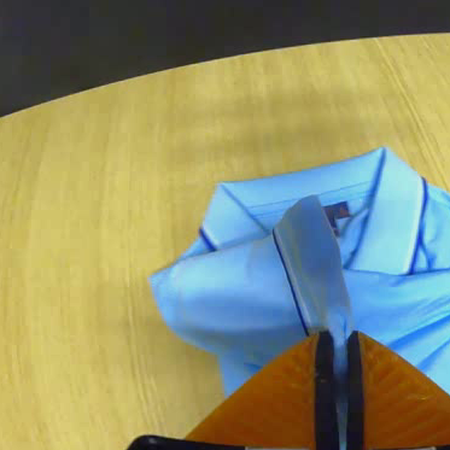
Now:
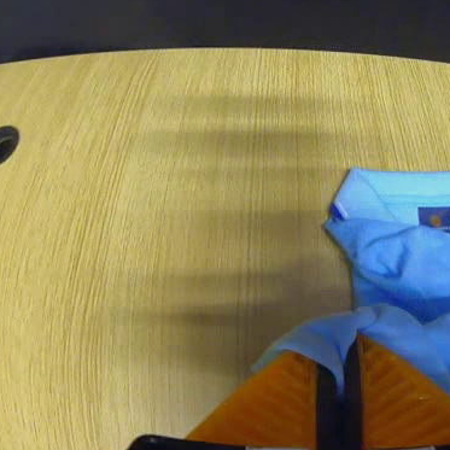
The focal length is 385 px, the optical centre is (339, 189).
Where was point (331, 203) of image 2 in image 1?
[200, 226]
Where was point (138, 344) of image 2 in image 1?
[61, 387]
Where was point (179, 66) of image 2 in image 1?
[68, 112]
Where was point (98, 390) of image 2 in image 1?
[43, 432]
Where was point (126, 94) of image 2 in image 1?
[27, 150]
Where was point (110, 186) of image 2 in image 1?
[21, 242]
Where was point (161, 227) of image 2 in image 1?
[62, 274]
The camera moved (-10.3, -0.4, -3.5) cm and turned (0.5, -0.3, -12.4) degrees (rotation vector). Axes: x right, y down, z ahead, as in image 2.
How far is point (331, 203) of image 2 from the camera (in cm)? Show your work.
In image 1: (200, 226)
Lens distortion: too large to triangulate
Depth by eye ≈ 33.9 cm
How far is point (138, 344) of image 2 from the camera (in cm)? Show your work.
In image 1: (61, 387)
Lens distortion: too large to triangulate
Depth by eye ≈ 24.7 cm
